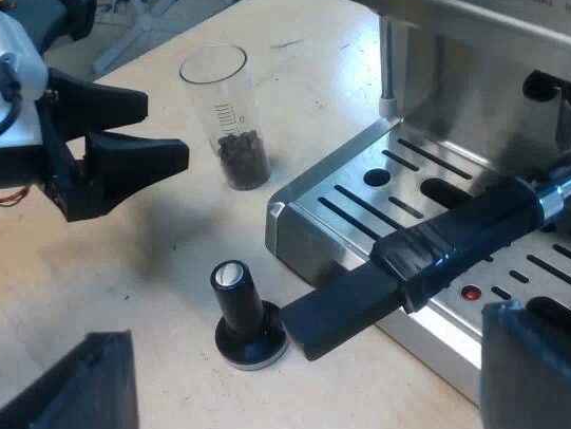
Tell me how far into the scene the spot at x=529, y=239 sits, measured from the camera. I need it in centimeters. A rough figure will do. It's 39 cm away.
From this vantage point, how far off is the spot at x=240, y=209 in centimeters? A rough figure will do. I'd estimate 54 cm.
What's the z-distance of the spot at x=188, y=138 from the camera in centimeters? A rough figure will do. It's 62 cm away.
How far away does the spot at x=368, y=94 sit from the point where this was shot in centimeters? A rough figure will do. The camera is 61 cm from the spot at x=368, y=94.
Tell me the distance between the camera and the spot at x=418, y=317. I need it in centimeters. A rough figure will do. Roughly 37 cm.
Check: the spot at x=445, y=20 nearer than 40 cm to camera? yes
I'm checking: the spot at x=541, y=314 further than 80 cm from the camera? no
need distance the spot at x=188, y=138 to the spot at x=445, y=20
I need it in centimeters. A rough figure will do. I get 41 cm.
